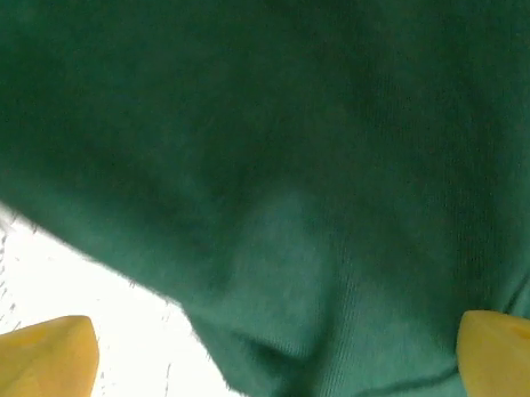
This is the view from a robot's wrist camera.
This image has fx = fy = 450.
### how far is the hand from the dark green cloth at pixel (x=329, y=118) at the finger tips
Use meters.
approx. 0.049 metres

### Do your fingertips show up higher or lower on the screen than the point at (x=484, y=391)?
higher

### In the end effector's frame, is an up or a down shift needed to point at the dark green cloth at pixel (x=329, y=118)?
up

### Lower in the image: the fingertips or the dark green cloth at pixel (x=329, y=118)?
the fingertips

